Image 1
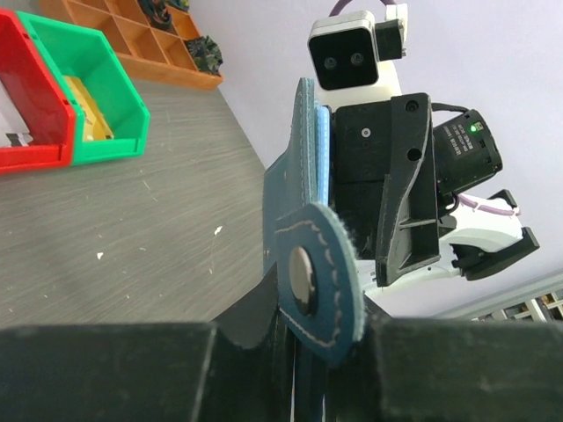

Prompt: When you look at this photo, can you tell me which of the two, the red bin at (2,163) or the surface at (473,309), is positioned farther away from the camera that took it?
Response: surface at (473,309)

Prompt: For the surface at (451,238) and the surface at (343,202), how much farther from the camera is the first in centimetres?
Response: 17.3

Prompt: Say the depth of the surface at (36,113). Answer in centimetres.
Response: 48.0

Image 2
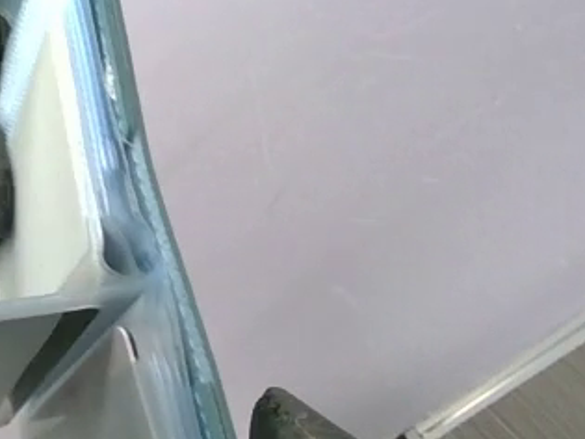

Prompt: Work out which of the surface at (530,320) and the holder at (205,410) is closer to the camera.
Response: holder at (205,410)

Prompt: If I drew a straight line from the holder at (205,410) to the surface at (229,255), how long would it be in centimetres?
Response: 59.6

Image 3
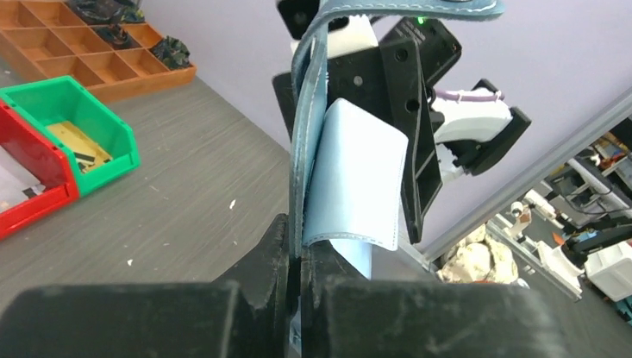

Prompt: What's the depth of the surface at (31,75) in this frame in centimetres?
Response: 62.3

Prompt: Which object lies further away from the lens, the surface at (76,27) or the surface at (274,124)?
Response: surface at (274,124)

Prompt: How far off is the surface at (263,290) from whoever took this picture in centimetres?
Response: 7.3

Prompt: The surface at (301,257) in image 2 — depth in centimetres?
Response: 72.5

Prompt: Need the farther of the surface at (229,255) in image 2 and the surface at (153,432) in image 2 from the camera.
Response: surface at (229,255) in image 2

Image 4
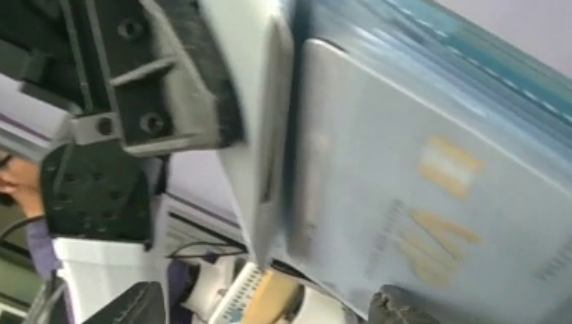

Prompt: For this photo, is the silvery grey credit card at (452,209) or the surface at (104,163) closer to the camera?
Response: silvery grey credit card at (452,209)

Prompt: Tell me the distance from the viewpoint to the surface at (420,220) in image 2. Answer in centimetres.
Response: 73.7

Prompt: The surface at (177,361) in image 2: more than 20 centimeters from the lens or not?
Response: nope

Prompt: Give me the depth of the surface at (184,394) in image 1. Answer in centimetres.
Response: 3.2

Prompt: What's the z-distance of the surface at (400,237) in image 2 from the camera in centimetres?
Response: 73.8

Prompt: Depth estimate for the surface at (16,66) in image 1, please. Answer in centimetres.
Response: 47.4

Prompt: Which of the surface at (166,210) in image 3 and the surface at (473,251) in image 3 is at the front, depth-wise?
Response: surface at (166,210) in image 3

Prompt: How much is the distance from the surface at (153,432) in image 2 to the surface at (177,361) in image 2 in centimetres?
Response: 1.2

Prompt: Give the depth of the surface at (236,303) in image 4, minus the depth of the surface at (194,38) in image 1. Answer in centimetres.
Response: 21.9

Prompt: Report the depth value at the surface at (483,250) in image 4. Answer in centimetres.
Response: 11.7

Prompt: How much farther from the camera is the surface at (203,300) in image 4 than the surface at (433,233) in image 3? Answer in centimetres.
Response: 42.5

